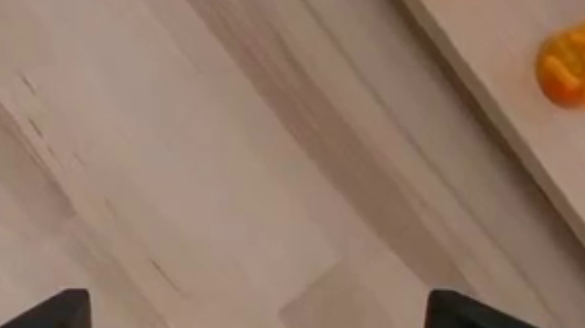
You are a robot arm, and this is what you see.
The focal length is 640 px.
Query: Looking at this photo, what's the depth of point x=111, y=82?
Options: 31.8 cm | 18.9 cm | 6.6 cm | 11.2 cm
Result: 31.8 cm
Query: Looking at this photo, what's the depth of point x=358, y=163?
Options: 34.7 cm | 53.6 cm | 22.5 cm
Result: 34.7 cm
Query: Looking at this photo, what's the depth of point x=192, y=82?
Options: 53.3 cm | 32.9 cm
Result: 32.9 cm
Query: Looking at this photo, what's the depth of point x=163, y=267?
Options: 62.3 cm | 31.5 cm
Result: 31.5 cm
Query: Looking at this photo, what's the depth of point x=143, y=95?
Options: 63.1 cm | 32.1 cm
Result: 32.1 cm
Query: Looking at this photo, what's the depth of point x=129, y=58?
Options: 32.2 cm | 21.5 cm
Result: 32.2 cm
